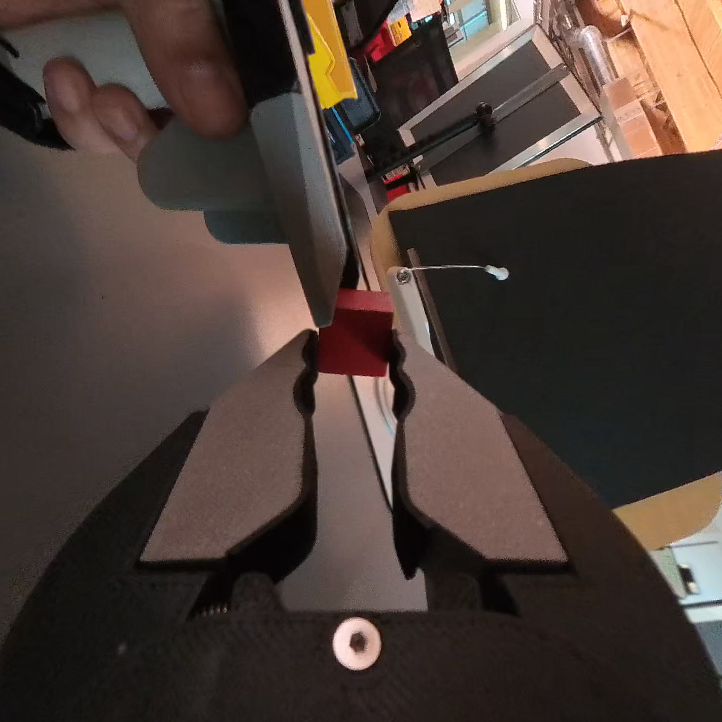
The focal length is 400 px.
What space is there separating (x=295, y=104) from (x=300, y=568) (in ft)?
0.764

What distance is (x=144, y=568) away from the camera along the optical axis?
6.1cm

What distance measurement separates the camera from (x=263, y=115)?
0.108 meters

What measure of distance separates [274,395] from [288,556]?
1.58 inches

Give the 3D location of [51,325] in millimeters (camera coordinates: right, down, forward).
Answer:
(-122, -14, 155)

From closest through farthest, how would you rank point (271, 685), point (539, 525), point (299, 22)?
point (271, 685) < point (539, 525) < point (299, 22)

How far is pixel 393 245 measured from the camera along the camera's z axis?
1.101 ft

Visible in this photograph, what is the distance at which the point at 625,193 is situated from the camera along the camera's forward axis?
374 millimetres

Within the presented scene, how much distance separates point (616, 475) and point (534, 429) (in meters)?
0.079

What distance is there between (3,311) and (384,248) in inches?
9.99

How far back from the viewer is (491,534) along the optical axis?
6.7cm

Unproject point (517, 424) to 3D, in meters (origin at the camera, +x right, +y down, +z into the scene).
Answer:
(0.036, 0.015, 0.092)

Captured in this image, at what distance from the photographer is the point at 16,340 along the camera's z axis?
14.3 centimetres

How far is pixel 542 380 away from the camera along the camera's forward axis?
0.330 m

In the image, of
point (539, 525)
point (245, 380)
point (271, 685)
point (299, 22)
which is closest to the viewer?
point (271, 685)

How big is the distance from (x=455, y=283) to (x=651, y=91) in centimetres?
656.9

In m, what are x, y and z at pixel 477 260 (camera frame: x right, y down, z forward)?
(0.099, -0.085, 0.339)

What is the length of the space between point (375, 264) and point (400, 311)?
5.0 centimetres

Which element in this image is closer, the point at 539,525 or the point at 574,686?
the point at 574,686

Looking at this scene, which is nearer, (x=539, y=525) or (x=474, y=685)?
(x=474, y=685)

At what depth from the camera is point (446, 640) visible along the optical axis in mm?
49

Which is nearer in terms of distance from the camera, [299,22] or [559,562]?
[559,562]

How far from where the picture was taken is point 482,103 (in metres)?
0.747
